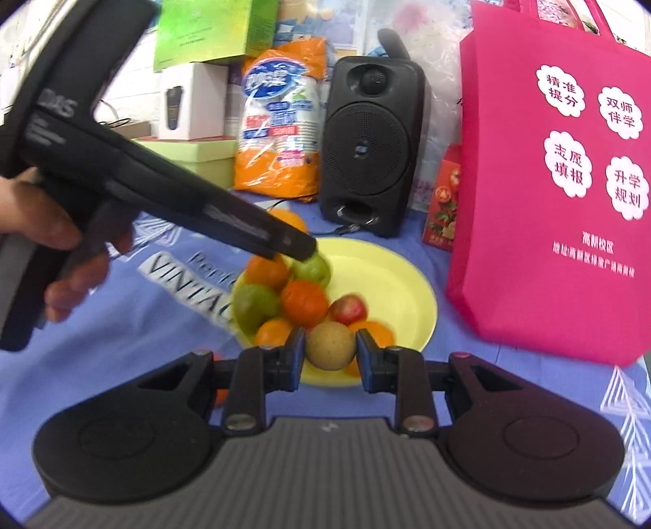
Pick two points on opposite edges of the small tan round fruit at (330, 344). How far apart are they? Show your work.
Physical size: about 2.2 cm
Opposite edges: (330, 321), (330, 370)
Size in pixels = 370 - 321 = 49 px
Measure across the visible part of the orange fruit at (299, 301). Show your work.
Physical size: about 3.9 cm
Opposite edges: (281, 295), (327, 310)
Size in pixels = sqrt((327 - 281)^2 + (310 - 295)^2) = 48 px
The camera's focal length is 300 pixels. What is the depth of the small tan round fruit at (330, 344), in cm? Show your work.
Depth = focal length * physical size / size in pixels = 300 * 2.2 / 49 = 13.5 cm
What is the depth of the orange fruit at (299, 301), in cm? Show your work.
Depth = focal length * physical size / size in pixels = 300 * 3.9 / 48 = 24.4 cm
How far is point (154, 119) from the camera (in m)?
0.634
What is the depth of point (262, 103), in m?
0.428
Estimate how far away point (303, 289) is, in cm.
24.4
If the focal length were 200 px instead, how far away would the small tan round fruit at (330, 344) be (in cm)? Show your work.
Depth = focal length * physical size / size in pixels = 200 * 2.2 / 49 = 9.0 cm
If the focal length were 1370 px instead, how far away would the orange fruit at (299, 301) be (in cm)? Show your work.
Depth = focal length * physical size / size in pixels = 1370 * 3.9 / 48 = 111.3 cm
